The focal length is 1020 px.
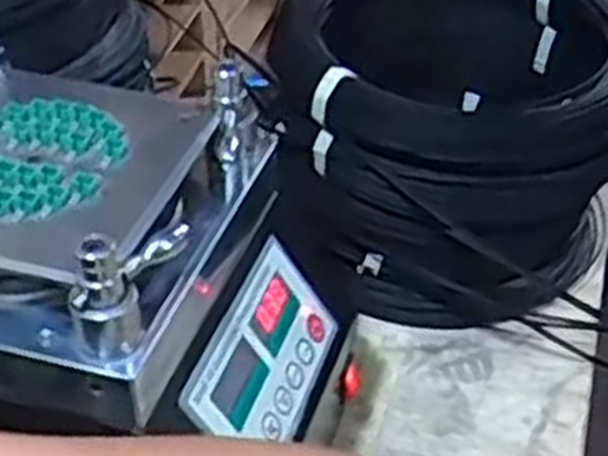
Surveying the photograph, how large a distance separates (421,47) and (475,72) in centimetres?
6.5

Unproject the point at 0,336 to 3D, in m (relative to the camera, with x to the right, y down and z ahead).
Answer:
(-0.159, 0.057, 0.544)

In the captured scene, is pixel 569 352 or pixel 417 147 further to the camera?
pixel 569 352

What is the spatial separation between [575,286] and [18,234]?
0.533 meters

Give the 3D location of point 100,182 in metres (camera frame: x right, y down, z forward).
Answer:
(-0.114, -0.026, 0.578)

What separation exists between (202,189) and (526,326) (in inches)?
13.59

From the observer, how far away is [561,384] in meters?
0.829

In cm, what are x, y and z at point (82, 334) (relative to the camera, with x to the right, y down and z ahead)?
(-11.3, 5.4, 52.7)

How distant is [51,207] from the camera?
1.838 feet

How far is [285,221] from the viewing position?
87.8 cm

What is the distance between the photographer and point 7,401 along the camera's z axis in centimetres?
56.7

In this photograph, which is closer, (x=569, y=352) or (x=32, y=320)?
(x=32, y=320)

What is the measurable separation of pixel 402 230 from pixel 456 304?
0.291ft

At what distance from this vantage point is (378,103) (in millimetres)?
777

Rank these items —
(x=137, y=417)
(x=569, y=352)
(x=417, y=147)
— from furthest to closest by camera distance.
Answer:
(x=569, y=352) > (x=417, y=147) > (x=137, y=417)

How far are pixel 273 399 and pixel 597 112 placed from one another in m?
0.360

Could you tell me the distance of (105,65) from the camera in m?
0.942

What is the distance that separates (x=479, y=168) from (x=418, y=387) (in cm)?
18.8

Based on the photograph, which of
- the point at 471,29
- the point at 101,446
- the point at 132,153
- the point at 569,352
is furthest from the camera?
the point at 471,29

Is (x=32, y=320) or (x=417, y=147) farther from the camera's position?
(x=417, y=147)

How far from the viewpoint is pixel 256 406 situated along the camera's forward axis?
0.631 m

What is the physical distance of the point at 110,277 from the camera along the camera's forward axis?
511 millimetres

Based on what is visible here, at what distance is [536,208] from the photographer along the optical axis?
2.715 ft
